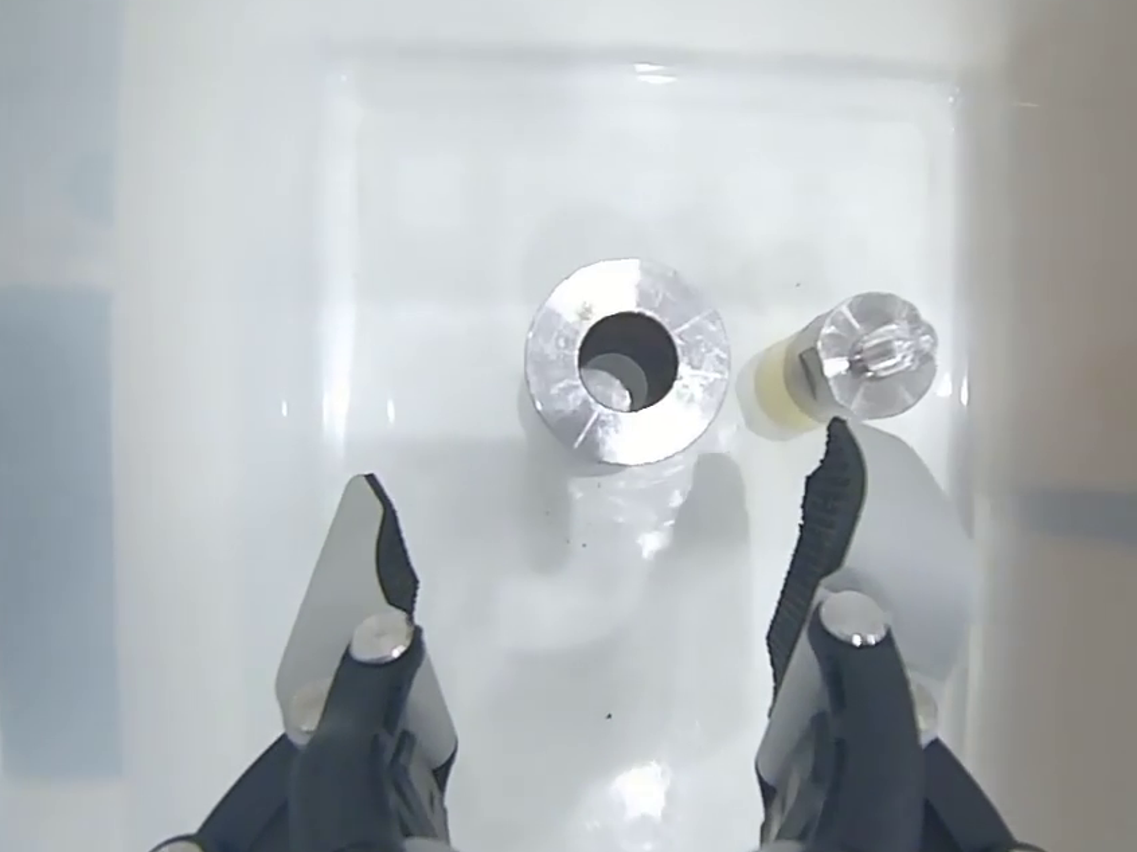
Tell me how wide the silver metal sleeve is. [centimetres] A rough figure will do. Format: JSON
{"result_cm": 4}
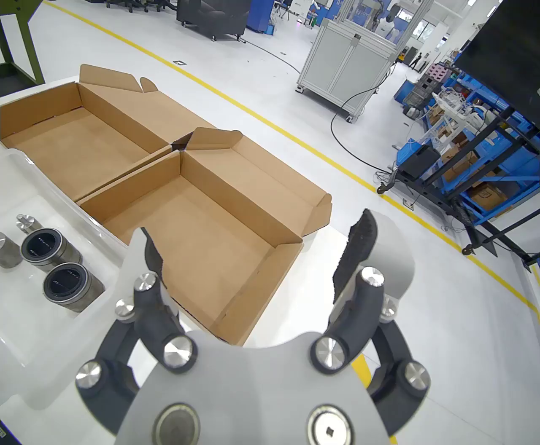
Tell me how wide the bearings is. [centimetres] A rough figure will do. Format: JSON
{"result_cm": 7}
